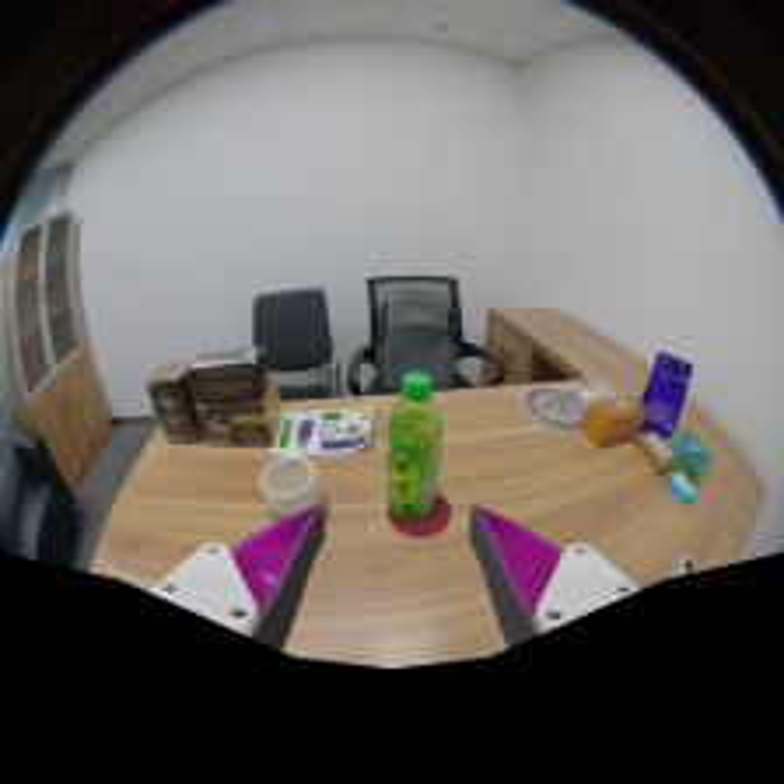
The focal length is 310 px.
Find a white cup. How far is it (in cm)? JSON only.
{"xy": [288, 484], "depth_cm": 40.0}
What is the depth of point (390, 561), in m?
0.332
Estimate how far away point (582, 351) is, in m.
0.936
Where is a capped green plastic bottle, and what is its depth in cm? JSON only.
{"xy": [418, 446], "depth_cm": 33.1}
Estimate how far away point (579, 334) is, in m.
1.116
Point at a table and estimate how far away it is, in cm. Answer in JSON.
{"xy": [526, 474], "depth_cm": 45.7}
